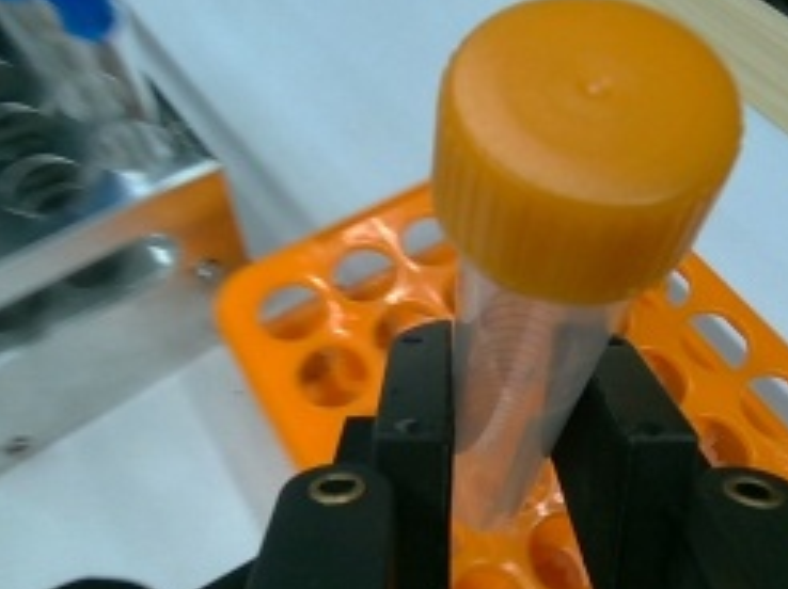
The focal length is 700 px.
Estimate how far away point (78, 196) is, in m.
0.170
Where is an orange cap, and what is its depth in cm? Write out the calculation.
Position in the image: (587, 120)
Edge pixels: (436, 133), (729, 165)
Size in pixels = sqrt((729 - 436)^2 + (165 - 133)^2) = 295 px
Real size ≈ 1.8 cm
Depth = focal length * real size / size in pixels = 700 * 1.8 / 295 = 4.3 cm
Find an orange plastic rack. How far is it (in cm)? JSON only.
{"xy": [318, 302], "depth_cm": 18.9}
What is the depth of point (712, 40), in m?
0.360
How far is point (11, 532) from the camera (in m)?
0.200
